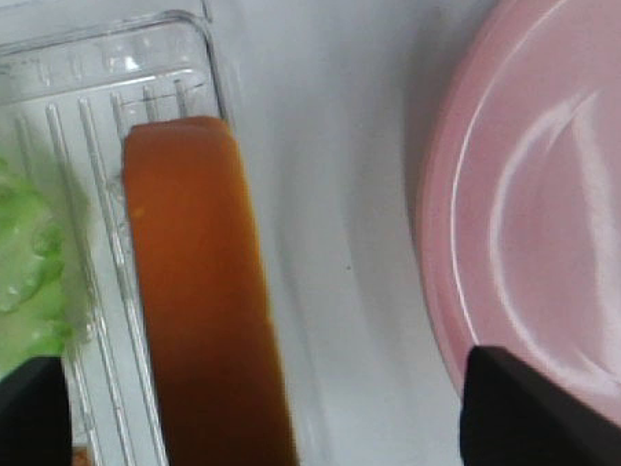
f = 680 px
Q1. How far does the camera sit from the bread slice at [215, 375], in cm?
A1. about 9.3 centimetres

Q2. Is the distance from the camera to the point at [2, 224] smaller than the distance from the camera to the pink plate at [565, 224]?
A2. yes

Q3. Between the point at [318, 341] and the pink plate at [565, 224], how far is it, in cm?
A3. about 9.0 centimetres

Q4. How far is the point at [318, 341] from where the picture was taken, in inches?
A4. about 9.3 inches

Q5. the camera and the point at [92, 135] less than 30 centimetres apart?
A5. yes

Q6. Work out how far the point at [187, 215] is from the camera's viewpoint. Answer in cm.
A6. about 9.7 centimetres

